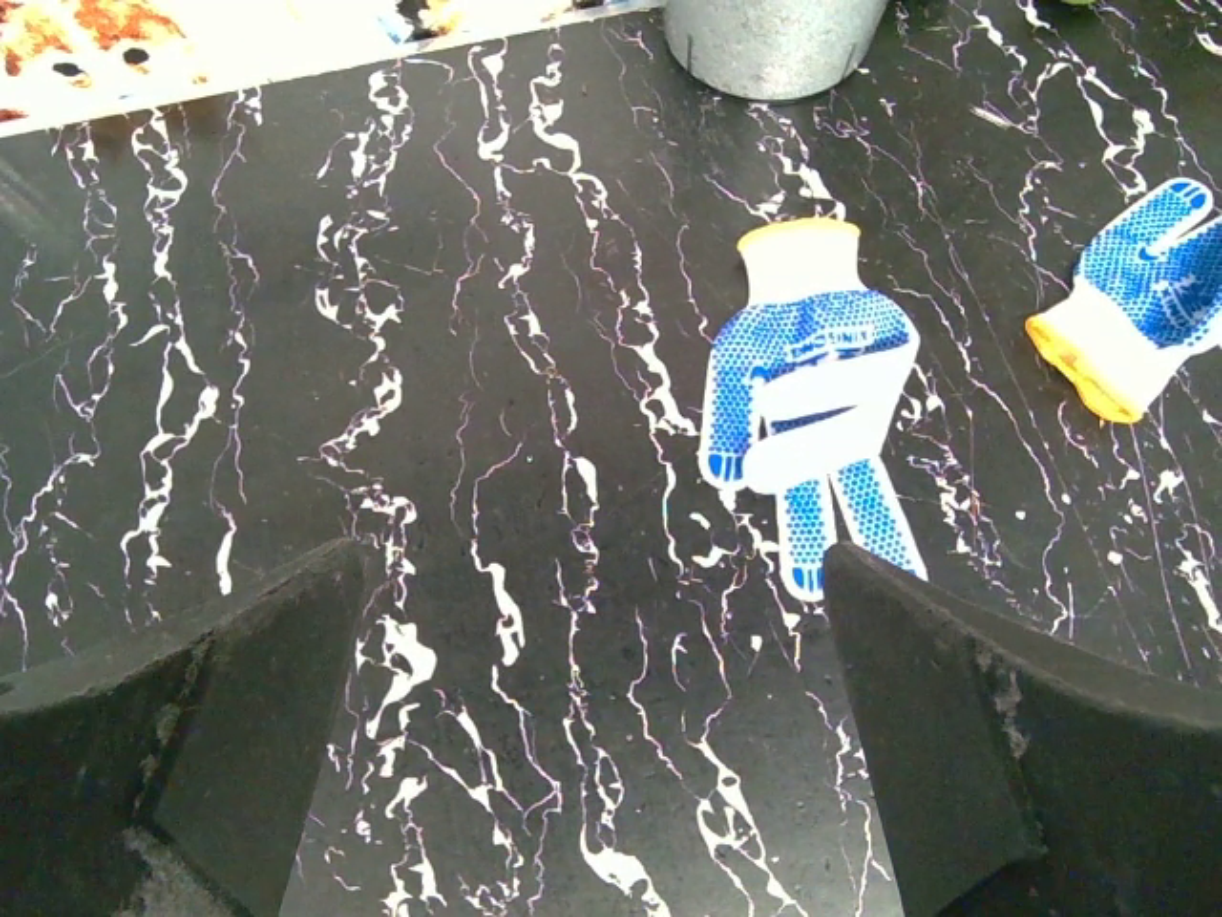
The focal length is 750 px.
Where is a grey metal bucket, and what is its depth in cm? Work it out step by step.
Position in the image: (757, 48)
Edge pixels: (673, 50), (865, 50)
Size in pixels = 865 - 673 = 192 px
True size ~ 12.5 cm
Depth = focal length * true size / size in pixels = 750 * 12.5 / 192 = 48.8 cm
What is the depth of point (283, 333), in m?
0.446
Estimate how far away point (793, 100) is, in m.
0.493
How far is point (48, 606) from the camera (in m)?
0.393
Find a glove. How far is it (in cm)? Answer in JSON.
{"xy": [1138, 314], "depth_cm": 41.5}
